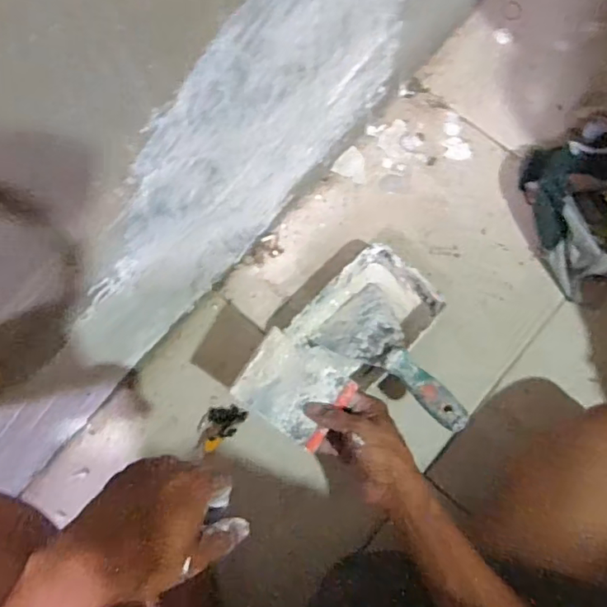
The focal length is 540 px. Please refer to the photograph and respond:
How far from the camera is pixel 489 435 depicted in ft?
1.943

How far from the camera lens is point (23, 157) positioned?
0.324 meters

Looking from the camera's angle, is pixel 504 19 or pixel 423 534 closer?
pixel 423 534

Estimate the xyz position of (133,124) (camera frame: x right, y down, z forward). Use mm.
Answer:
(-120, -127, 378)

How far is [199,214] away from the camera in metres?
0.536

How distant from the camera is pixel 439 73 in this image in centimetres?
75.1

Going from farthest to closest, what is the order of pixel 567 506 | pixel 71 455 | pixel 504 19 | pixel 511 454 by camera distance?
pixel 504 19 → pixel 71 455 → pixel 511 454 → pixel 567 506

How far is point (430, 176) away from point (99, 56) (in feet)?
1.581

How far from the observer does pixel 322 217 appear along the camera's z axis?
0.698 metres

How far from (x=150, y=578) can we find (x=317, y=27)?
45.3 cm

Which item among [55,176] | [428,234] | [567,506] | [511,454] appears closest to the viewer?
[55,176]

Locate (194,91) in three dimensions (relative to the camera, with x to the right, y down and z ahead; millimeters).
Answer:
(-83, -160, 404)

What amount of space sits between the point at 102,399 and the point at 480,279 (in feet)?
1.576

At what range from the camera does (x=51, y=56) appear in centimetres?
30.0

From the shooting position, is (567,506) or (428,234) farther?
(428,234)

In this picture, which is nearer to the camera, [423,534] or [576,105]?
[423,534]

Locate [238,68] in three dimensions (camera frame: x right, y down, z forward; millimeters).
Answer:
(-52, -189, 431)

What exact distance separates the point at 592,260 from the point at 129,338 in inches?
21.18

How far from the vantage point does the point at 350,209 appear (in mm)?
699

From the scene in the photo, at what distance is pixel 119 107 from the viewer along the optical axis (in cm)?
36.0

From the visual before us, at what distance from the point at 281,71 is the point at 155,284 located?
0.246 m

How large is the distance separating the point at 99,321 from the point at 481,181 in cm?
50.6

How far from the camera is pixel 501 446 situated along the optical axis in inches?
22.73
